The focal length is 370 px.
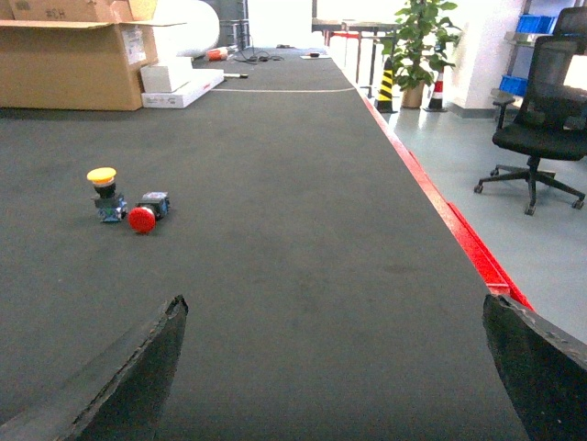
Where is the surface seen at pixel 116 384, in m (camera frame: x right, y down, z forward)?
(-0.034, 0.029, 0.068)

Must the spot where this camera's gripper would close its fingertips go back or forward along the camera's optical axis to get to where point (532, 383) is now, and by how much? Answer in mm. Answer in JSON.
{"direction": "back", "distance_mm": 20}

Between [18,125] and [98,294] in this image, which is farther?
[18,125]

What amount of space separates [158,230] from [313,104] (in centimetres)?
89.6

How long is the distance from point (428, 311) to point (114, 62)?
3.780 feet

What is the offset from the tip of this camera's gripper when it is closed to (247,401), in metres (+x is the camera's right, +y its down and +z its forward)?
(-0.055, 0.132, 0.226)

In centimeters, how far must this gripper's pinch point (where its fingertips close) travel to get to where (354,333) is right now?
30.6

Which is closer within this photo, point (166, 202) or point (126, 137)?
point (166, 202)

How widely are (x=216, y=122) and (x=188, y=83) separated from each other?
0.40m

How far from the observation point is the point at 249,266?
485 mm

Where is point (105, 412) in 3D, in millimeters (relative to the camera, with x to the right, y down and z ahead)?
(-34, 33, 65)

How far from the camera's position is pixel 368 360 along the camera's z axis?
36.3 centimetres

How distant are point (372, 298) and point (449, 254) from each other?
0.15 m

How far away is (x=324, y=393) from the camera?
33.4cm

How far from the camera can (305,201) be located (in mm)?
655

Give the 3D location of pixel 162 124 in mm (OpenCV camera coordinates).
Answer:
(-395, -300, 1064)

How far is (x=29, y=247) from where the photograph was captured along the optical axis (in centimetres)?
51.5

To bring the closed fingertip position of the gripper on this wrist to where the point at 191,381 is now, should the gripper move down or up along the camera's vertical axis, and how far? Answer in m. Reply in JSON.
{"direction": "down", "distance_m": 0.120}

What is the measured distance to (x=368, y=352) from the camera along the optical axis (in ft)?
1.21

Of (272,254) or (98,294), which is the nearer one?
(98,294)

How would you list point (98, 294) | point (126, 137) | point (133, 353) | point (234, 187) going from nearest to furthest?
point (133, 353)
point (98, 294)
point (234, 187)
point (126, 137)

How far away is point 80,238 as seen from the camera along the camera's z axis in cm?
53.7

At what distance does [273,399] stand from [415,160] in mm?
670

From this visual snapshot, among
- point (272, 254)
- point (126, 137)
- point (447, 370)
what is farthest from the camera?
point (126, 137)

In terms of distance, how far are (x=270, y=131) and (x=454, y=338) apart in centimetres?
77.6

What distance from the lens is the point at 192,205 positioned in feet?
2.07

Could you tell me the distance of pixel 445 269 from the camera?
486 millimetres
